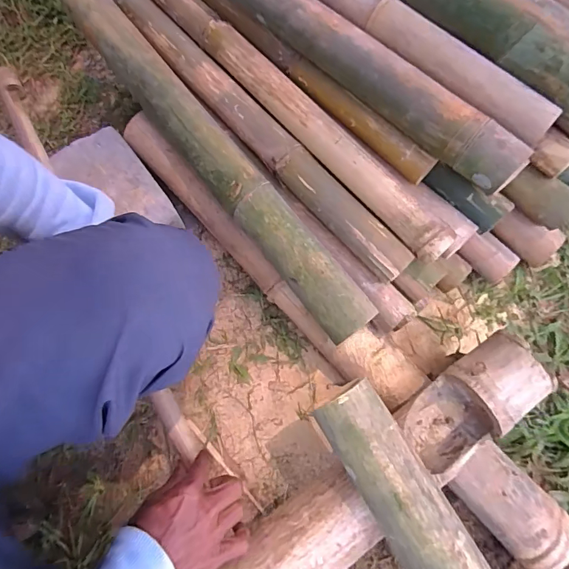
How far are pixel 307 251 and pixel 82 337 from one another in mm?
339

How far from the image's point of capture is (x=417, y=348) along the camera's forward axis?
69.8 centimetres

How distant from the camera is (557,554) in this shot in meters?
0.607

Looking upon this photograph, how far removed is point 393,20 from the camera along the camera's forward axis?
54.0 cm

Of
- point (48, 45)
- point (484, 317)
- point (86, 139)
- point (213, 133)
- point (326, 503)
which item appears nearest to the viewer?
point (326, 503)

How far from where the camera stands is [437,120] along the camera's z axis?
499 millimetres

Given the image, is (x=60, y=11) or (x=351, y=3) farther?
(x=60, y=11)

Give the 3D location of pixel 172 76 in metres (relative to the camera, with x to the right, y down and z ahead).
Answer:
(-0.170, -0.316, 0.598)

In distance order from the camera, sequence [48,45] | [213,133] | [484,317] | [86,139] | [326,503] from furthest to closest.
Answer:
[48,45] > [484,317] > [86,139] > [213,133] > [326,503]

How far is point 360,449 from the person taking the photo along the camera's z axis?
0.458m

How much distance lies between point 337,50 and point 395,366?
1.422 ft

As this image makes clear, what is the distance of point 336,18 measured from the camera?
0.532 m

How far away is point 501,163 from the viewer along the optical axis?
490 millimetres

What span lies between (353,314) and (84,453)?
1.451ft

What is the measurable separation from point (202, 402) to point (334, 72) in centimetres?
51.2

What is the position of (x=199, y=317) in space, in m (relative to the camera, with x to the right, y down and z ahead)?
(-0.059, 0.021, 0.289)

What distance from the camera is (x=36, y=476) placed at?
621mm

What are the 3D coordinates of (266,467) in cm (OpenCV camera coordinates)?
(-3.0, 26.2, 66.2)

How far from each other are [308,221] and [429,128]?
0.200m

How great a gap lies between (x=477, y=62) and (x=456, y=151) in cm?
11.7

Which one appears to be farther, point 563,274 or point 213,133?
point 563,274

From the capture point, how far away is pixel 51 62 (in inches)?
30.99

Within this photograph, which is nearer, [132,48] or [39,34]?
[132,48]
